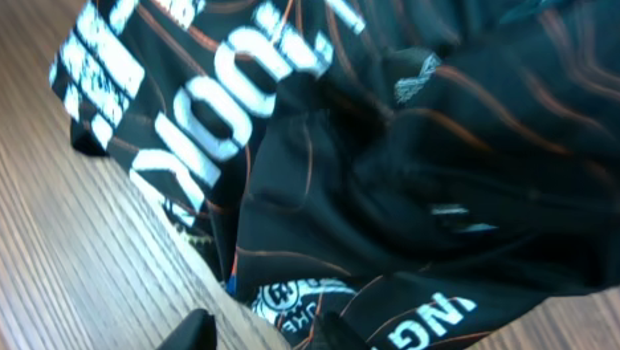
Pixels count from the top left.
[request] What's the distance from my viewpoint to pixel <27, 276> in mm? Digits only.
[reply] 228
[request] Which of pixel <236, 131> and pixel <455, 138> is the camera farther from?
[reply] pixel <236, 131>
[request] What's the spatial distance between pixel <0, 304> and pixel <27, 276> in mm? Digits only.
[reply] 30
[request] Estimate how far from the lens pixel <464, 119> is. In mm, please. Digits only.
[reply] 120
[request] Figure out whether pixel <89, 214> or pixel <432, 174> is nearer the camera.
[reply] pixel <432, 174>
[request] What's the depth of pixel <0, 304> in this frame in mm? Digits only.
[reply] 235
